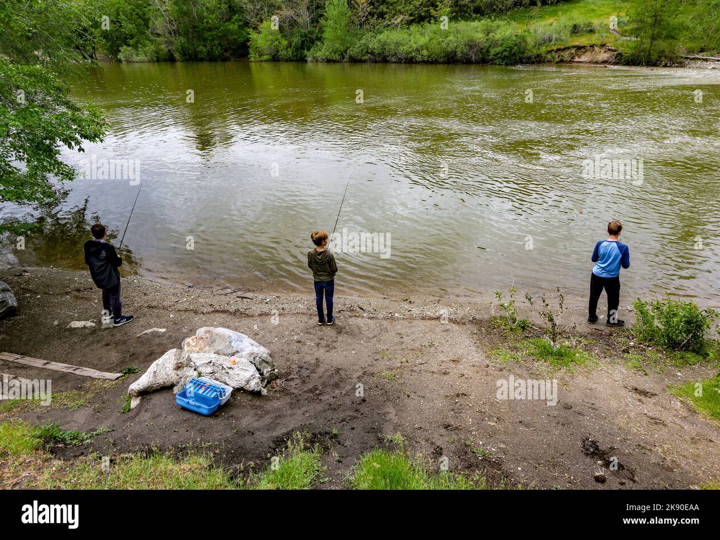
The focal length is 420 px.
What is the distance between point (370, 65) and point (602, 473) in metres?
65.1

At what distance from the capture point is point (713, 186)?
16817 mm

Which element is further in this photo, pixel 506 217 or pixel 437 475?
pixel 506 217

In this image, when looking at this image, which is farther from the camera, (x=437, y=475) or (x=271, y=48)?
(x=271, y=48)

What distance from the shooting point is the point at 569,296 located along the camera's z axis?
11.0 metres

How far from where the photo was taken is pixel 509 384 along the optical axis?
23.1 feet

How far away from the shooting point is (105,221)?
15.8 m

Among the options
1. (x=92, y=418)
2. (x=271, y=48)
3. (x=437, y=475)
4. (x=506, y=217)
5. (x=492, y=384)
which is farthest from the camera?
(x=271, y=48)

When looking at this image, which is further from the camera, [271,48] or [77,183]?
[271,48]

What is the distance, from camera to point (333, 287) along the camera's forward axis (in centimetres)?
919

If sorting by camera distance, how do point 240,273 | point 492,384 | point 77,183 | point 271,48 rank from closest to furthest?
point 492,384
point 240,273
point 77,183
point 271,48

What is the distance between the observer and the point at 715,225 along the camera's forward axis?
1401 centimetres

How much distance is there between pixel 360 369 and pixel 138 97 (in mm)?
42419

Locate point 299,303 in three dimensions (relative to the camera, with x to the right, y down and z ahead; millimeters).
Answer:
(-1582, 858, 10798)

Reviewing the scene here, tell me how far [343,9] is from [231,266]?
68861 mm

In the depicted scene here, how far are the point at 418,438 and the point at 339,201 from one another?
12379mm

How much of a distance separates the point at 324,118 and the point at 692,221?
23.5m

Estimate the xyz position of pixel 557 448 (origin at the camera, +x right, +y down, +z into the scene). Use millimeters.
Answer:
(2638, 2392, 5564)

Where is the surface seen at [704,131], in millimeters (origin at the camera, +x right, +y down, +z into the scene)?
(19453, -7796, 23470)

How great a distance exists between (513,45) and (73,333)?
2448 inches

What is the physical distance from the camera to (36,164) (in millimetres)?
9568

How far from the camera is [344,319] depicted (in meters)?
9.77

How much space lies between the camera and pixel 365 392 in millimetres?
6863
